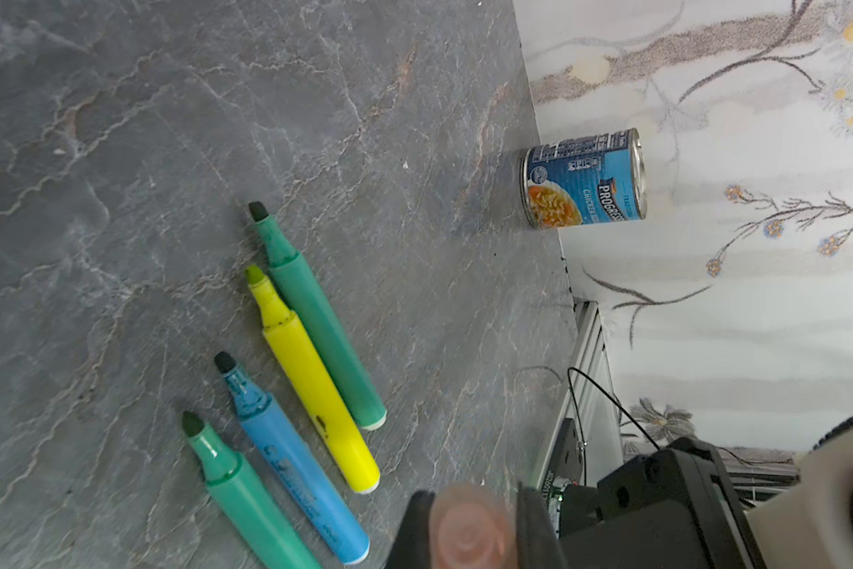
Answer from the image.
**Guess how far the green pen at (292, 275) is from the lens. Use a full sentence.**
The camera depth at the green pen at (292, 275) is 8.0 inches.

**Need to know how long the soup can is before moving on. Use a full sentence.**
Based on the photo, the length of the soup can is estimated at 4.5 inches.

